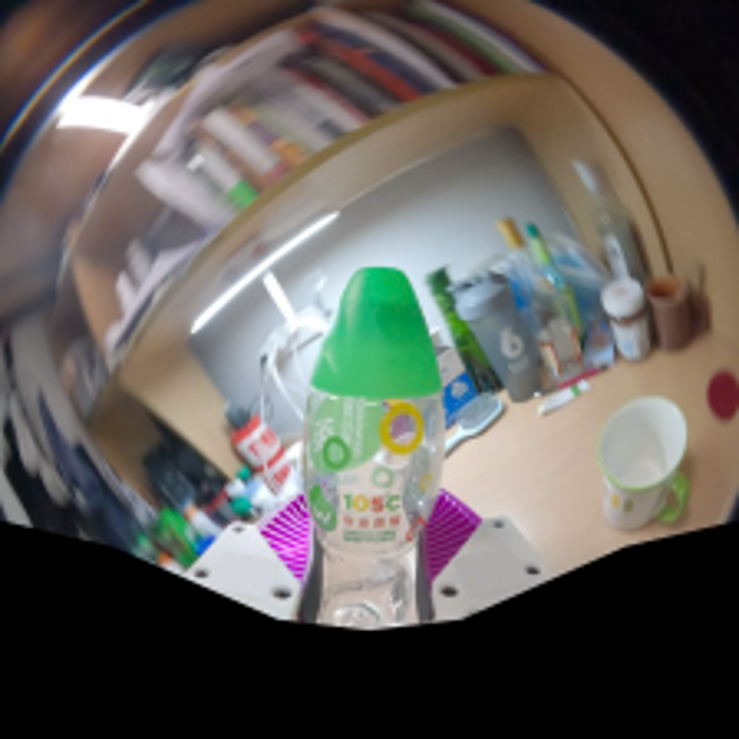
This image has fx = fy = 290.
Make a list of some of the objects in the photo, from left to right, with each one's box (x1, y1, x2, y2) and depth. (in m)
- book: [188, 142, 257, 211]; 0.303 m
- white hairbrush: [445, 393, 505, 455]; 0.452 m
- gray shaker bottle: [455, 277, 541, 402]; 0.382 m

